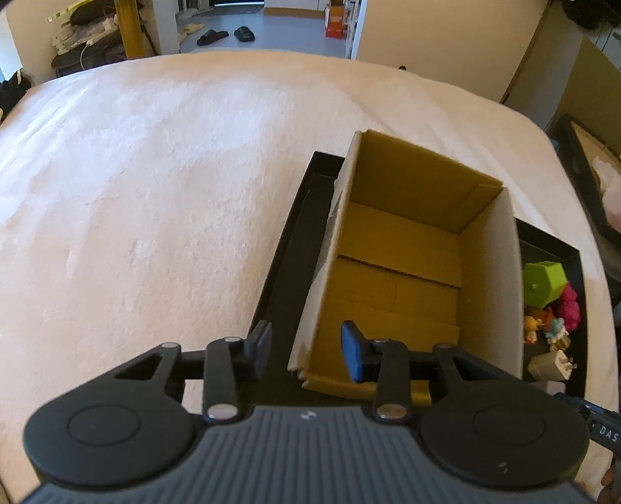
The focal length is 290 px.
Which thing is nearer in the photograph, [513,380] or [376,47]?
[513,380]

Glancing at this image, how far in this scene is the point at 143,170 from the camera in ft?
1.069

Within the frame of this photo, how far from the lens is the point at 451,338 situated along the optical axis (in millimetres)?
243

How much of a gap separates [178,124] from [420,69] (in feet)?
4.839

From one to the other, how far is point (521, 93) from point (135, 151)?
1801 millimetres

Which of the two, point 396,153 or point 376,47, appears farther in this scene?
point 376,47

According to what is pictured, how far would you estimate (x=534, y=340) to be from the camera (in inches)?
9.45

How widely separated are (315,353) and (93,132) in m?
0.512

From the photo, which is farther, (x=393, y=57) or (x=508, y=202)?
(x=393, y=57)

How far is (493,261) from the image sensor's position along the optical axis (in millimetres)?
220

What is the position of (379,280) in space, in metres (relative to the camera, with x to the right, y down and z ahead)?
(0.068, 0.020, 0.266)

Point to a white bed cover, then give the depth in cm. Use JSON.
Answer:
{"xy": [155, 175], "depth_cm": 32.2}

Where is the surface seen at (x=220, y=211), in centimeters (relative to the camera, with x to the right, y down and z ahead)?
(-9.4, -5.1, 29.8)

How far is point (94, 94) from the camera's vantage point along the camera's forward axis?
0.441 m

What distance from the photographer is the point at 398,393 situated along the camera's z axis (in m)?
0.067

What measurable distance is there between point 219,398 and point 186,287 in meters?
0.212

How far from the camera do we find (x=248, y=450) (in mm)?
47

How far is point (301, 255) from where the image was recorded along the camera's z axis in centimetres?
27.9
